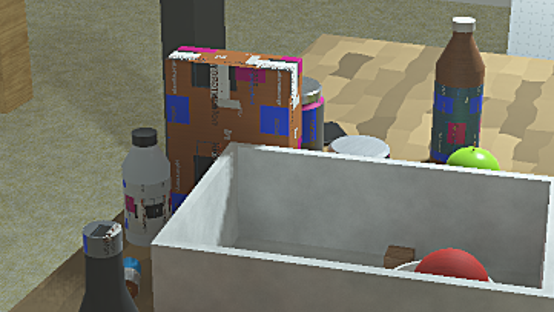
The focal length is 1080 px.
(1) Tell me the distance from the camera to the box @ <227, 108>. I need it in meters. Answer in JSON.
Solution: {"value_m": 1.29}
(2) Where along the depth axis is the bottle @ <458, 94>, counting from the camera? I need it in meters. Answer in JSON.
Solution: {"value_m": 1.44}
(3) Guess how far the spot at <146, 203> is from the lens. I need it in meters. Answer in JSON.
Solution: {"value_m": 1.27}
